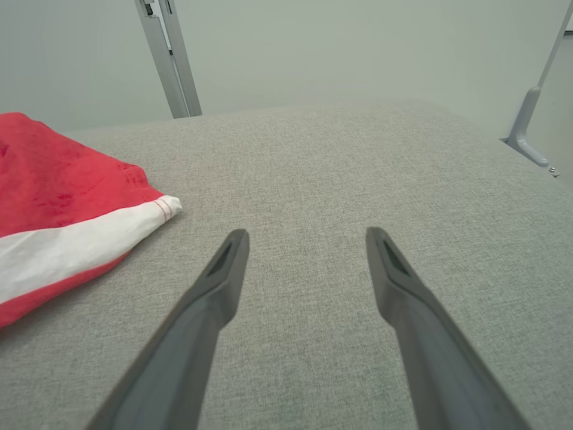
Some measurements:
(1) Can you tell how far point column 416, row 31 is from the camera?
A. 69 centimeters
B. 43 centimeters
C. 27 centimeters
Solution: A. 69 centimeters
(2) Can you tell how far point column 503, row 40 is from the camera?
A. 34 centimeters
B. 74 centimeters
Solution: B. 74 centimeters
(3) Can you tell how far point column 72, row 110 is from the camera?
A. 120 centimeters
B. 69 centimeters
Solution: B. 69 centimeters
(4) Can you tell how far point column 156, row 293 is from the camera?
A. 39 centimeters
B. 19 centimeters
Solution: B. 19 centimeters
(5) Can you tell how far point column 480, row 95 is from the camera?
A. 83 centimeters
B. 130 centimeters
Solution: A. 83 centimeters
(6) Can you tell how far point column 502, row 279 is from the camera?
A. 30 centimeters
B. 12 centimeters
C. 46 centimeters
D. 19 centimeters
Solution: D. 19 centimeters
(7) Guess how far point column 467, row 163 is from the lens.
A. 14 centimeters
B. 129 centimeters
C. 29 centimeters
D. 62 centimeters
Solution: C. 29 centimeters
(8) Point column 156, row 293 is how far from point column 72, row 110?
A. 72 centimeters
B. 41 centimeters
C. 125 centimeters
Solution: A. 72 centimeters
